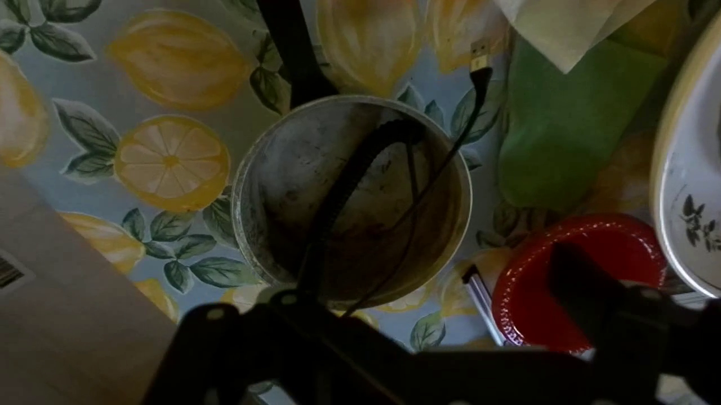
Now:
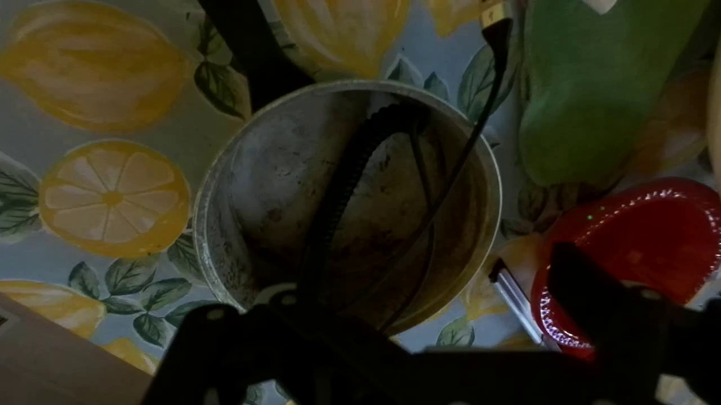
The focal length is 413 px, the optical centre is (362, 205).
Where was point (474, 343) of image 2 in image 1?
[445, 338]
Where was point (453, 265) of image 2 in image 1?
[429, 256]
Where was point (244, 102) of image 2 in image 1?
[283, 101]
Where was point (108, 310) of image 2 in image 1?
[147, 252]
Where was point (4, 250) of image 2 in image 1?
[81, 189]
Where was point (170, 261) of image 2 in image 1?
[203, 219]
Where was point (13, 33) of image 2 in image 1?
[128, 28]
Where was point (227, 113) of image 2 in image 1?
[269, 108]
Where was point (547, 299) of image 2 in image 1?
[506, 305]
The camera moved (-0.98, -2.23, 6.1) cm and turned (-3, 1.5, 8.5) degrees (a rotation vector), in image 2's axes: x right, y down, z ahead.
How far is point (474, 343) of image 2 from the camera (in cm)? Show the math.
Match in image 1: (445, 338)
Lens distortion: small
Without the rotation = (445, 338) rotated by (3, -1.5, -8.5) degrees = (449, 301)
Parallax in y = 301 - 343 = -42 px
Pixels from centre = 301 - 205 = 96 px
Depth = (focal length · move down - pixels from centre · move ahead) / parallax = (413 · (-2.23) - 96 · 6.1) / (-42) = (-920.99 - 585.6) / (-42) = -1506.59 / (-42) = 35.9 cm
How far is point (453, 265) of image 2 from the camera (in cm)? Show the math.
Match in image 1: (429, 256)
Lens distortion: small
Without the rotation = (429, 256) rotated by (3, -1.5, -8.5) degrees = (423, 225)
Parallax in y = 225 - 265 = -40 px
Pixels from centre = 225 - 205 = 20 px
Depth = (focal length · move down - pixels from centre · move ahead) / parallax = (413 · (-2.23) - 20 · 6.1) / (-40) = (-920.99 - 122) / (-40) = -1042.99 / (-40) = 26.1 cm
